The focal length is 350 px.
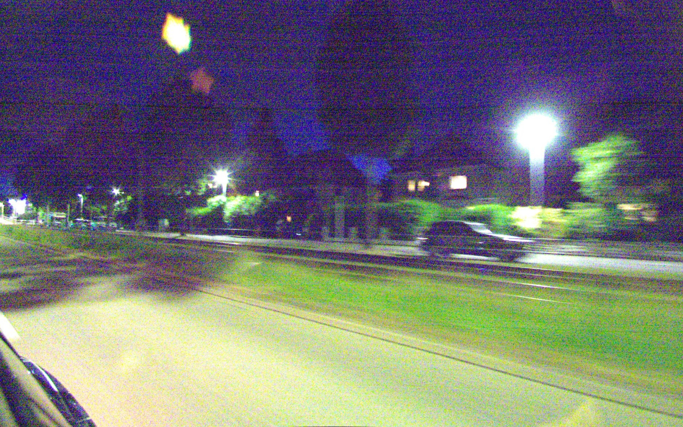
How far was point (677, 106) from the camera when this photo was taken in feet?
49.7

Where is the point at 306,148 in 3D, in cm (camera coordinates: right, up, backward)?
(-431, 883, -5102)

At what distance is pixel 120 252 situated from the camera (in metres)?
13.3

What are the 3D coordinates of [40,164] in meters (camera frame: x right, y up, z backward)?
(-44.64, 7.00, -53.61)

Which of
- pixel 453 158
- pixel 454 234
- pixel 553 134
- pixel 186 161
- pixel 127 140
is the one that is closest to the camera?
pixel 454 234

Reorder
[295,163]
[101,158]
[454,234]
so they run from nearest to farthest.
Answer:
[454,234], [101,158], [295,163]

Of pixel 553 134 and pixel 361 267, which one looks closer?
pixel 361 267

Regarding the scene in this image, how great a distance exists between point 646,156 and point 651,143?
4.38 m

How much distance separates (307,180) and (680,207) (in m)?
35.0

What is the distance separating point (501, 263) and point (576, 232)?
7.52 metres

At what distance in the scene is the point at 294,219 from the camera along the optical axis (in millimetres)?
38854

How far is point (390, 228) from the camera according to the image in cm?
2428

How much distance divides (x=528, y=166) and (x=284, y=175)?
45.6 metres

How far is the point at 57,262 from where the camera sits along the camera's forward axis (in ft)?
42.5

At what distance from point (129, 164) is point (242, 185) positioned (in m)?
14.7

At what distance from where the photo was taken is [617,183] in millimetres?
16853

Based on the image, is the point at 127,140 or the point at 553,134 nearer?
the point at 553,134

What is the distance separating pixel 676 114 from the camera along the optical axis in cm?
1596

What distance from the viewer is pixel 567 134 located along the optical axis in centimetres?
2060

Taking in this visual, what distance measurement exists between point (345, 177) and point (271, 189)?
1069cm

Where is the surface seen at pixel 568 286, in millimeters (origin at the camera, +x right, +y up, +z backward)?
(5560, -1729, -8482)

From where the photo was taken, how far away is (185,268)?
32.1 feet

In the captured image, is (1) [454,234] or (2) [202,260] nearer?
(2) [202,260]
